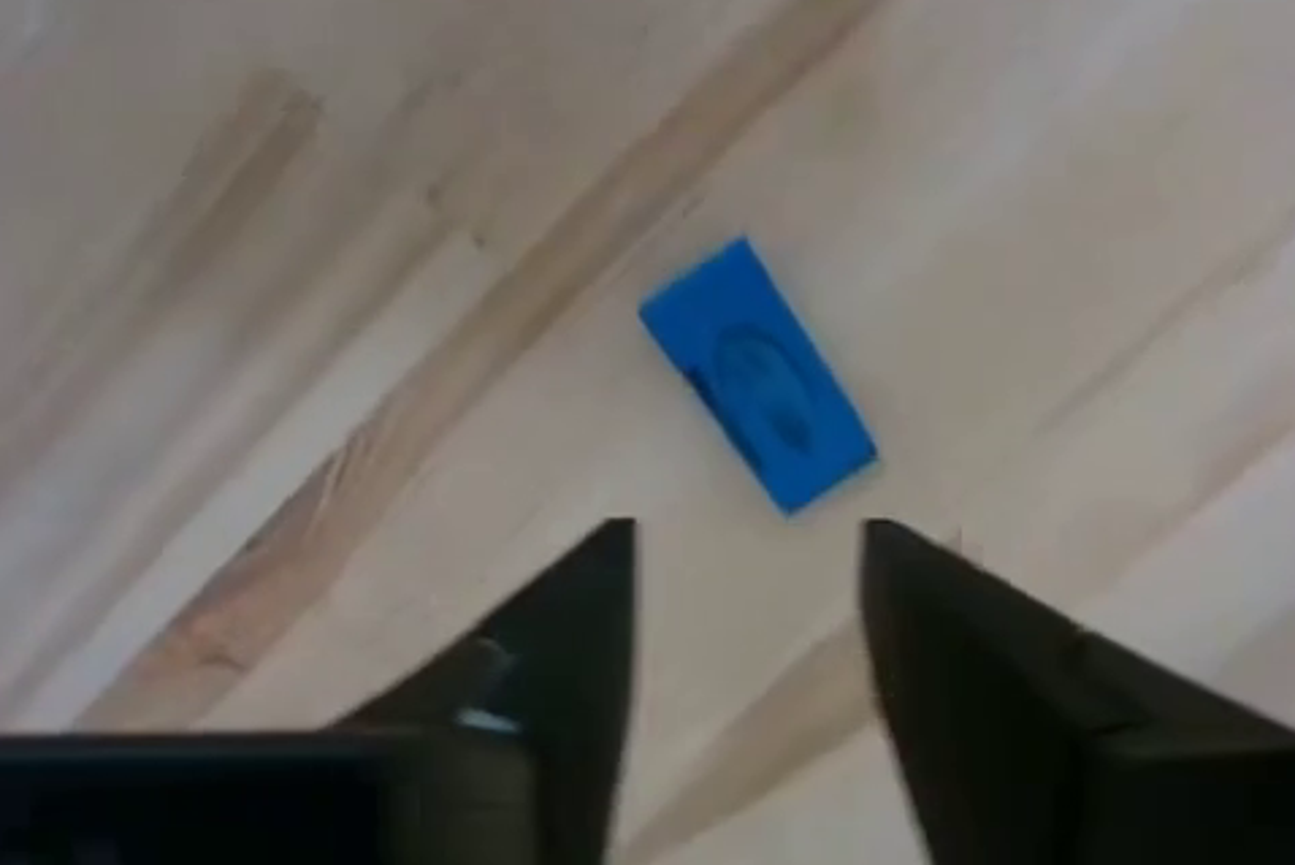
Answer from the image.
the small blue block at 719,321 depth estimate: 13.4 cm
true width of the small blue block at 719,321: 1.9 cm
